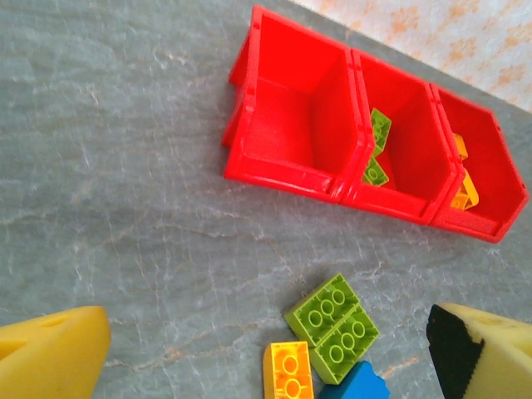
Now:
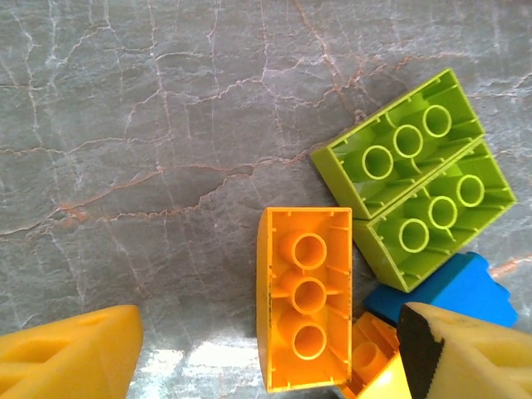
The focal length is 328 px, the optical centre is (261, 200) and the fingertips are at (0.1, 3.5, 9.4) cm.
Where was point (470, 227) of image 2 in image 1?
[361, 348]
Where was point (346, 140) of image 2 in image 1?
[300, 309]
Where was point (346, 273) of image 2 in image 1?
[308, 375]
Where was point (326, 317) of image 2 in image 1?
out of view
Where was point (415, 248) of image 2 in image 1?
[338, 360]
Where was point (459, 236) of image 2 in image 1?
[357, 353]
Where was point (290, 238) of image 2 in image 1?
[281, 359]
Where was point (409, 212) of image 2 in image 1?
[332, 342]
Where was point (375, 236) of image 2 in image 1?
[319, 355]
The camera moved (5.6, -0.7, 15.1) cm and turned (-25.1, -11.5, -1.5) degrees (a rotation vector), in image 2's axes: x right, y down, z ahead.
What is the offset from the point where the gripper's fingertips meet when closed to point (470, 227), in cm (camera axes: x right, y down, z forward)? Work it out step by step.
Match in image 1: (361, 348)
Lens distortion: small
With the camera's turn undone = (361, 348) rotated by (25.1, 11.5, 1.5) degrees = (424, 203)
Parallax in x = 424 - 470 = -46 px
Pixels from centre = 424 - 261 = 163 px
Depth = (focal length * move right - pixels from centre * move ahead) / parallax = (328 * 5.6 - 163 * 15.1) / (-46) = (1836.8 - 2461.3) / (-46) = -624.5 / (-46) = 13.6 cm
Right of the camera = (x - centre x) * depth / focal length = (470 - 261) * 13.6 / 328 = 8.7 cm
Down from the camera = (y - centre y) * depth / focal length = (227 - 200) * 13.6 / 328 = 1.1 cm
Offset = (right, down, depth) - fingertips = (8.7, 1.1, 13.6) - (0.1, 3.5, 9.4) = (8.6, -2.4, 4.2) cm
Between the fingers? no
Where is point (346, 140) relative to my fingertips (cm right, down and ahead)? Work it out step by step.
Match in image 1: (300, 309)
Lens distortion: small, but there's too little parallax to triangulate reliably
Depth: about 11.9 cm
Right of the camera = (x - centre x) * depth / focal length = (346 - 261) * 11.9 / 328 = 3.1 cm
Down from the camera = (y - centre y) * depth / focal length = (140 - 200) * 11.9 / 328 = -2.2 cm
Offset = (right, down, depth) - fingertips = (3.1, -2.2, 11.9) - (0.1, 3.5, 9.4) = (3.0, -5.7, 2.5) cm
Between the fingers? no
